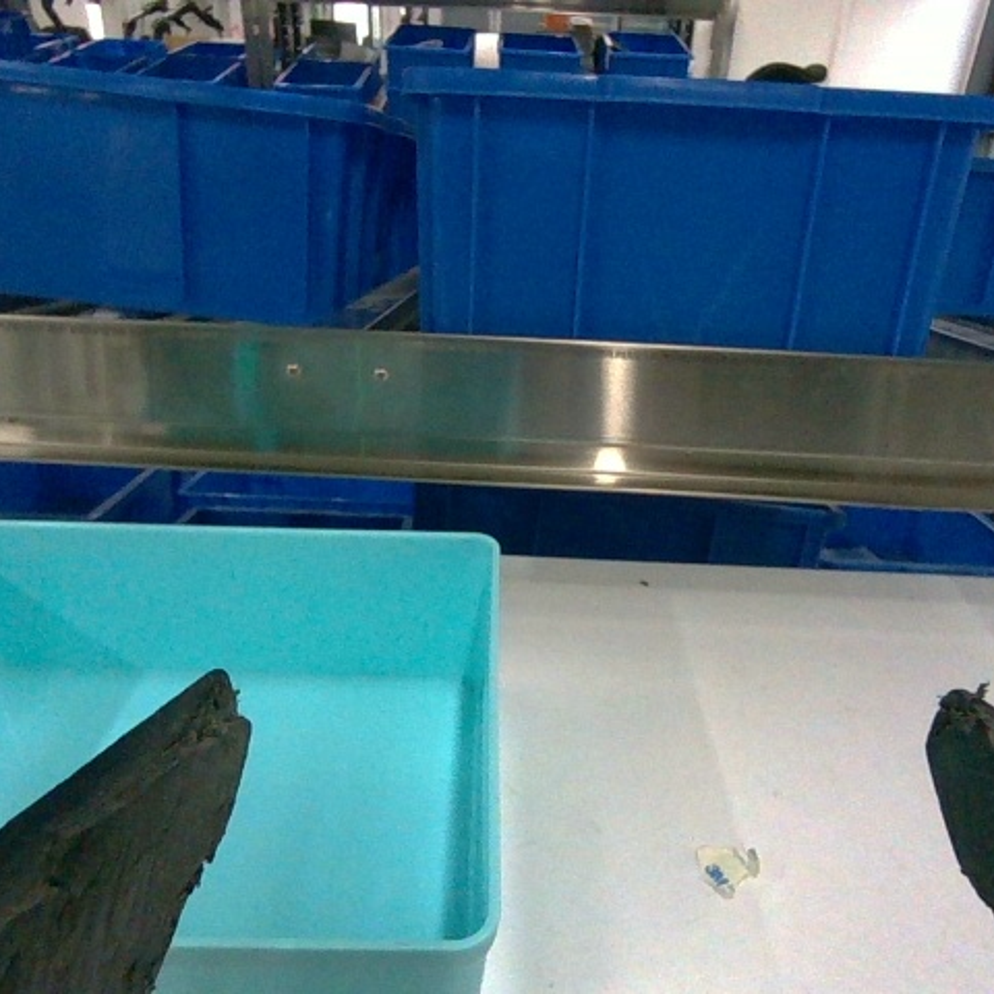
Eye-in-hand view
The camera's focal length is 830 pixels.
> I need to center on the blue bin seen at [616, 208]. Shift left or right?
right
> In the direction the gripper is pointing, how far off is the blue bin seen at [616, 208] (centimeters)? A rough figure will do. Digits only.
44
